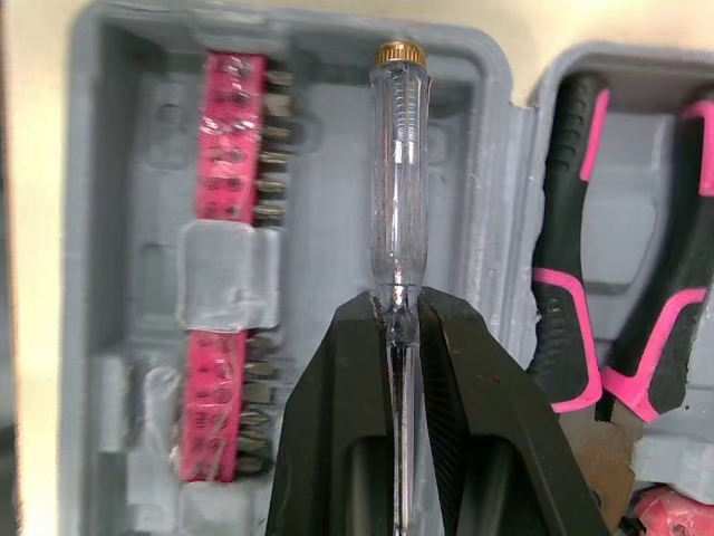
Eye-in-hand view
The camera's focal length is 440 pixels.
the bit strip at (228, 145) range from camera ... 0.121 metres
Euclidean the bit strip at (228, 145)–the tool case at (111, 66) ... 0.038 metres
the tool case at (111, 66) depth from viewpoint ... 0.118 metres
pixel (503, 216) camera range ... 0.128 metres
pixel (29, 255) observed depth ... 0.140 metres
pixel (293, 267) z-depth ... 0.136 metres
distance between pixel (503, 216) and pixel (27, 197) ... 0.149 metres
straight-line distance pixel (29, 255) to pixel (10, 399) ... 0.050 metres
